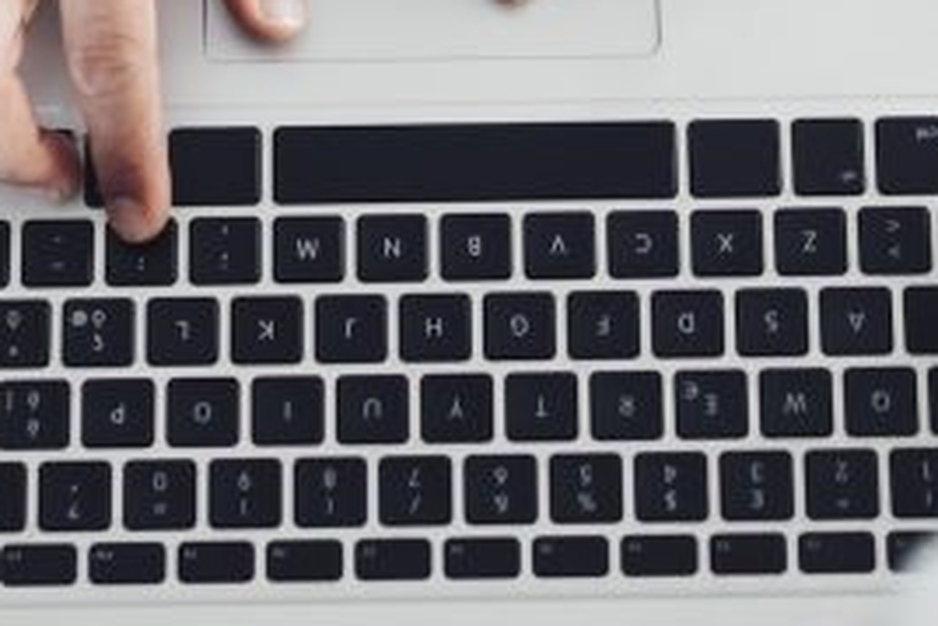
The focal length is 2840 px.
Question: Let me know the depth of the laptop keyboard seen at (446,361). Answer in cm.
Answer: 63.1 cm.

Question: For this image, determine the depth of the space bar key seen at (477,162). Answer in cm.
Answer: 63.7 cm.

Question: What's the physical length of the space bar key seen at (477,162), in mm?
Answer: 90 mm.

